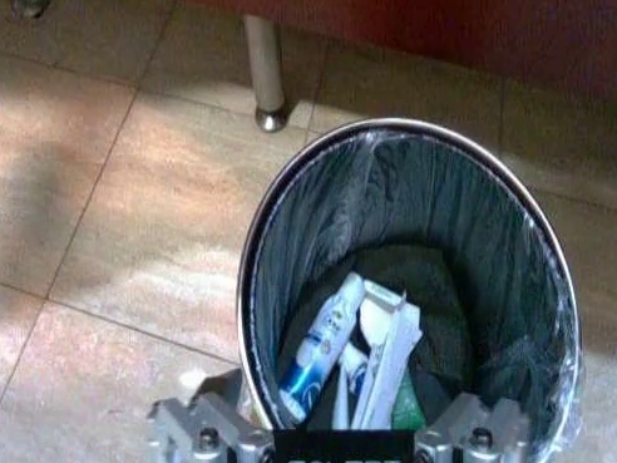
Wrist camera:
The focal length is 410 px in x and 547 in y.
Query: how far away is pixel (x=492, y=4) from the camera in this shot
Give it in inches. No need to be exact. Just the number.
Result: 16
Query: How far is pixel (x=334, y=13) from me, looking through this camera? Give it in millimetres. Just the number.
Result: 461
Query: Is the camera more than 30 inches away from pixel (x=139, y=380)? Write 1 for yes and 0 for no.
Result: 0
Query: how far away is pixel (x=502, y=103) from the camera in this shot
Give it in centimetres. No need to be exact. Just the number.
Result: 68
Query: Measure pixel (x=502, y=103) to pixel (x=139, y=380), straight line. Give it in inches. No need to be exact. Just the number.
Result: 25
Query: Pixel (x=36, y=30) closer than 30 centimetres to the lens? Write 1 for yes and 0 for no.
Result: 0
